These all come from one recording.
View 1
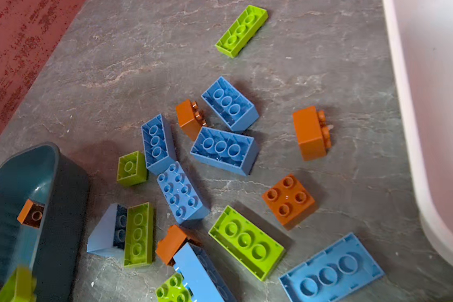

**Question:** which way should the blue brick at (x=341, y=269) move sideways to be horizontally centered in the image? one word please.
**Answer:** left

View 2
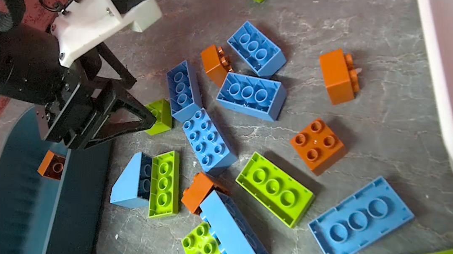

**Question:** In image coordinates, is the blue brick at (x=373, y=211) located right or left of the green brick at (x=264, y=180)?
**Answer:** right

